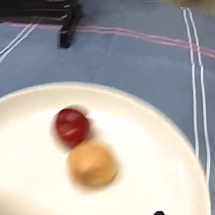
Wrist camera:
is the surface at column 18, row 20 more distant from the lens than the surface at column 97, row 148
Yes or no? yes
Is it the case that the surface at column 105, row 91 is closer to the camera than the surface at column 76, row 82? Yes or no? yes
What depth does the camera see the surface at column 2, row 173 at, in centimetres? Just the number. 22
Out of the surface at column 182, row 21 and the surface at column 53, row 90, which is closer in? surface at column 53, row 90
If you stretched a string from the surface at column 97, row 148 straight to the surface at column 76, row 82, how long would it be, in centimetres? Just the number. 14
